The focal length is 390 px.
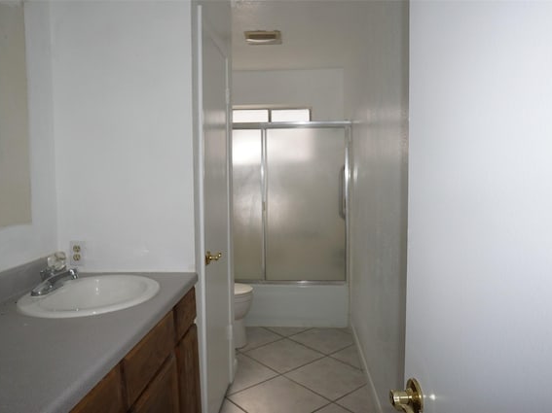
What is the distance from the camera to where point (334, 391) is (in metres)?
2.38

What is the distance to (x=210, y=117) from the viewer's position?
2.00 m

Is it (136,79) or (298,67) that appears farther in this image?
(298,67)

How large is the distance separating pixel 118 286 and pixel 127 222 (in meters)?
0.31

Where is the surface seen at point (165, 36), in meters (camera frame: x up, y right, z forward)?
(0.74, -0.48, 1.70)

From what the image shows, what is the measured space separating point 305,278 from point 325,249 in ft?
1.08

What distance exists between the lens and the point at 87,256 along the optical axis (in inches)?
68.9

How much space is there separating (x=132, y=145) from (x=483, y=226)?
1.56 m

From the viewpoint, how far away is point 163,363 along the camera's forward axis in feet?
4.29

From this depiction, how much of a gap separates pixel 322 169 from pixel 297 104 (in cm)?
87

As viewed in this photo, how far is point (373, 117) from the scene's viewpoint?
2.22 m

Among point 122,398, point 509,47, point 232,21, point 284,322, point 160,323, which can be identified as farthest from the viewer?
point 284,322

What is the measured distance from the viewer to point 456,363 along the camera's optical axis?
1.83 feet

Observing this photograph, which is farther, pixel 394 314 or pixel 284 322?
pixel 284 322

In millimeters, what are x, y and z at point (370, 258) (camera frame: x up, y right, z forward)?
(-307, 560, 2326)

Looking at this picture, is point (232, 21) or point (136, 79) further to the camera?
point (232, 21)

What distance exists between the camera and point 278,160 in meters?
3.63

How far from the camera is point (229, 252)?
2471mm

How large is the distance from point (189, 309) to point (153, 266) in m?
0.30

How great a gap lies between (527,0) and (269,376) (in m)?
2.56

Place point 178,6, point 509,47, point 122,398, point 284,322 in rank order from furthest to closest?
point 284,322, point 178,6, point 122,398, point 509,47

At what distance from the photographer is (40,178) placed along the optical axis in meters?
1.62

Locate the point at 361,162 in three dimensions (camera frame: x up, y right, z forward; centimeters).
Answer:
(31, 60, 275)
